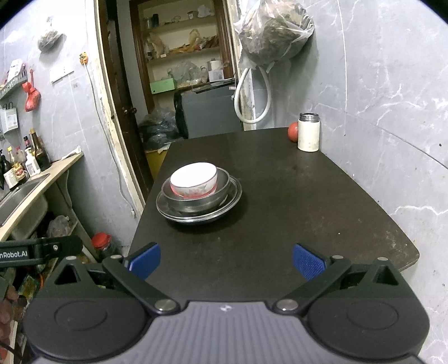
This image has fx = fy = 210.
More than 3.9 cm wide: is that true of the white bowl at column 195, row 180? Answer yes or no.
yes
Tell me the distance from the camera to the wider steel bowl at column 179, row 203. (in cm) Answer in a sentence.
From where the picture was taken, the wider steel bowl at column 179, row 203 is about 34 cm away.
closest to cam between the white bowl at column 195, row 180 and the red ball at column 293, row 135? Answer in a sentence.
Of the white bowl at column 195, row 180 and the red ball at column 293, row 135, the shallower in depth is the white bowl.
